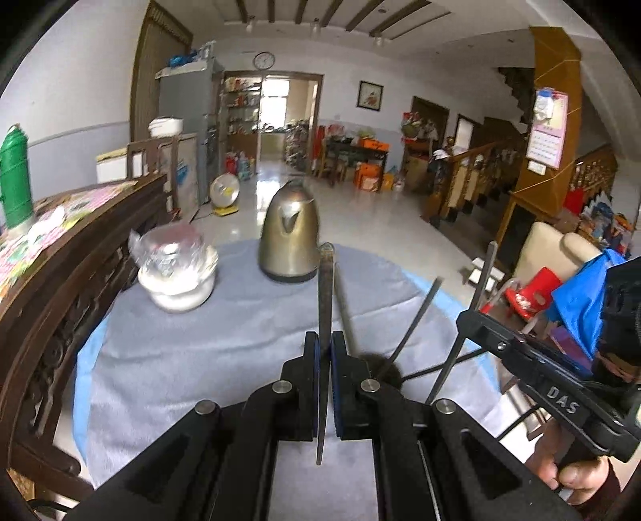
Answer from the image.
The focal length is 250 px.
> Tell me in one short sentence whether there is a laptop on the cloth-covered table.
No, there is no laptop on that table.
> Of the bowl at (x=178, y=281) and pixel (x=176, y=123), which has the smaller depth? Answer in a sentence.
That would be the bowl at (x=178, y=281).
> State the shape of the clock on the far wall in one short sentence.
The clock is round.
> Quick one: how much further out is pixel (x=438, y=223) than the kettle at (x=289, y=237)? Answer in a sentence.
It's 2.33 m farther away.
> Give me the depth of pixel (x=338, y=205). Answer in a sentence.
The camera is 3.11 m from pixel (x=338, y=205).
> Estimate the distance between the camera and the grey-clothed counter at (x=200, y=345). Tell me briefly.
Depth: 0.41 m.
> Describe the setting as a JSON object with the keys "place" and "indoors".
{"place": "home", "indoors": true}
